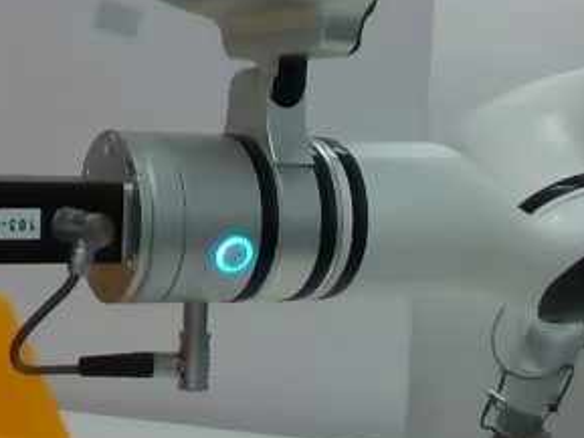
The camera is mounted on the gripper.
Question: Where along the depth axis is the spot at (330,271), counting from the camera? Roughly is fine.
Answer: 50 cm

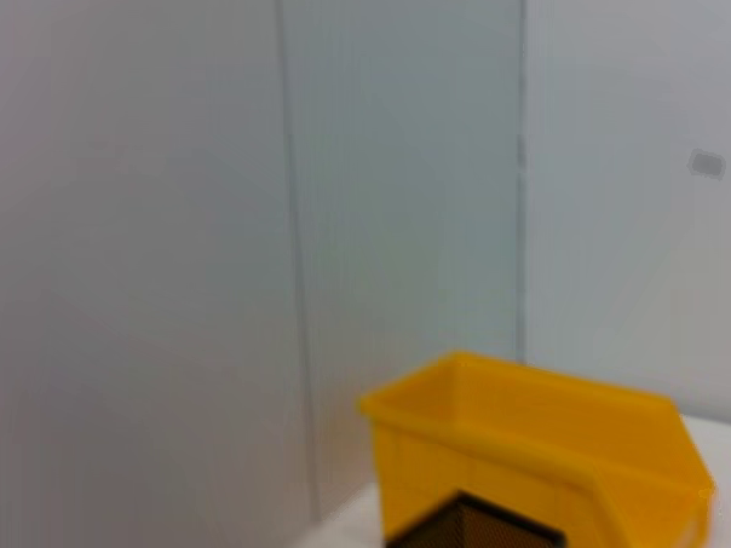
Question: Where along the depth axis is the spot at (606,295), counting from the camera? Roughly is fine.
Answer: 86 cm

